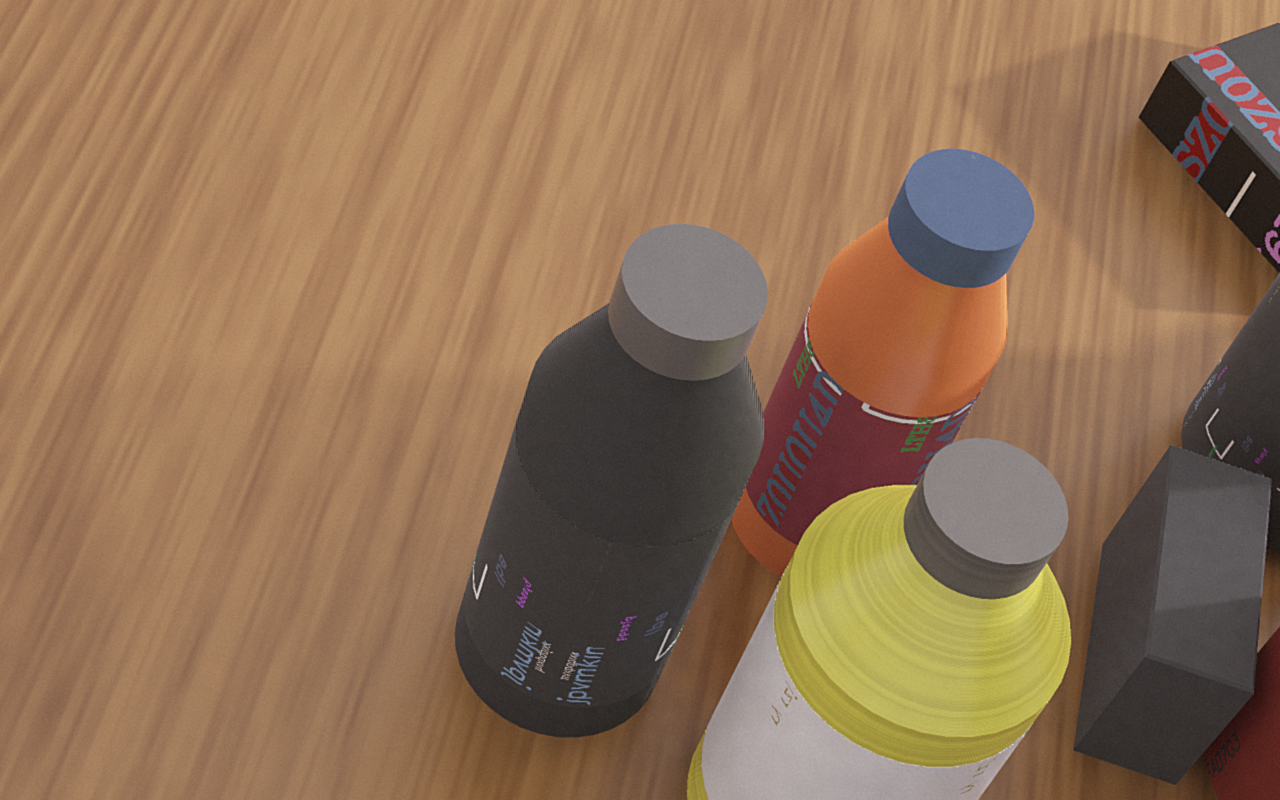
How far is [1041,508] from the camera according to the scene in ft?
1.509

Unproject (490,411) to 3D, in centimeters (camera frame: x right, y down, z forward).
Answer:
(-3.9, 0.3, 61.1)

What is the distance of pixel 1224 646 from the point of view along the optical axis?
55.6 centimetres

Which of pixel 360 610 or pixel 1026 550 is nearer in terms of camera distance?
pixel 1026 550

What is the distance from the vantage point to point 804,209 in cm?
68.0

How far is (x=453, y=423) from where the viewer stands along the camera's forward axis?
606 millimetres

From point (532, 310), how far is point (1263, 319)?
194 mm

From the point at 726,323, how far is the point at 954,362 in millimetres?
91

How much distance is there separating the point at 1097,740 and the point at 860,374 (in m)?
0.119

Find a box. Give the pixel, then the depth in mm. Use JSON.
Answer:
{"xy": [1175, 616], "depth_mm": 559}

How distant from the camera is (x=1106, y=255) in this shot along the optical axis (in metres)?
0.697

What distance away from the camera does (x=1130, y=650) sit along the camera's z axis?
1.852 ft

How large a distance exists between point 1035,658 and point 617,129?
0.857 feet

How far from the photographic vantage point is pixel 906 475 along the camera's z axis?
1.847 feet

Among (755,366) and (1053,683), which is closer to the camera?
(1053,683)

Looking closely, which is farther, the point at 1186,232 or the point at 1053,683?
the point at 1186,232

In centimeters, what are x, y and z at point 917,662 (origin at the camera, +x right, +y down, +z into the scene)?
(5.6, 5.3, 46.7)

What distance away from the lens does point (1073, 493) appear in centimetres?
63.8
